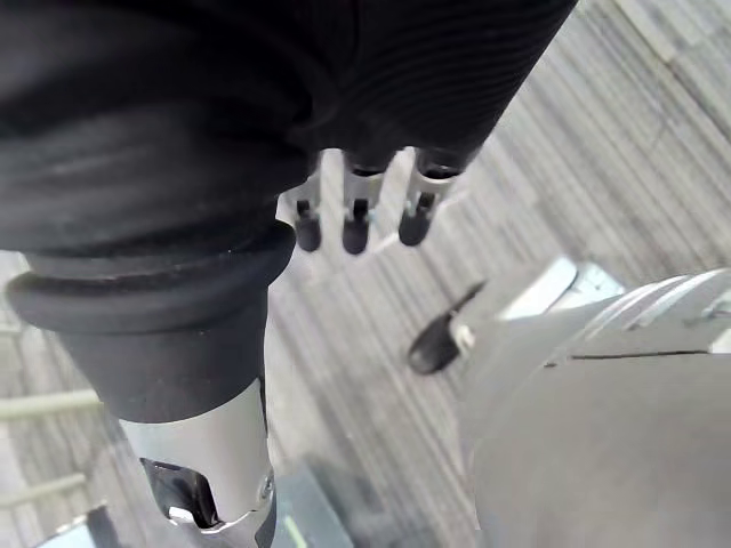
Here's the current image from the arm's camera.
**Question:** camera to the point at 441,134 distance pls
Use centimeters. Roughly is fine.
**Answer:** Somewhere near 9 cm.

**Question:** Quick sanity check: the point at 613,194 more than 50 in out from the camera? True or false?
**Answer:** False.

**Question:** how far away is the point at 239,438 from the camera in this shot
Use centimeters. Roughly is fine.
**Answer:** The depth is 7 cm.

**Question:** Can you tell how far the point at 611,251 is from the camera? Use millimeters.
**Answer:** I'd estimate 537 mm.

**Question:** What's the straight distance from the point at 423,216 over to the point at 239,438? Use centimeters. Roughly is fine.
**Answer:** Approximately 13 cm.

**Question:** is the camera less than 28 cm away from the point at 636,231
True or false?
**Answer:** False.

